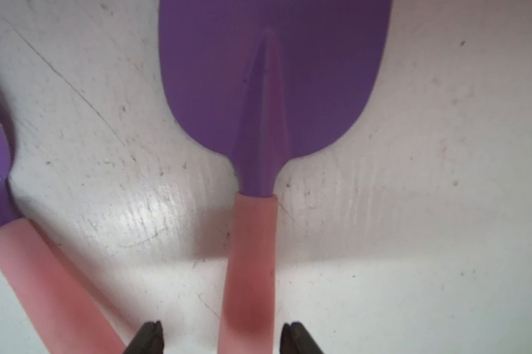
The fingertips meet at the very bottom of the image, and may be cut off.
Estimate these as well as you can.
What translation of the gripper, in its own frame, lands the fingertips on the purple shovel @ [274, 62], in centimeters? right 1.5, up 8.5 and forward 3.5
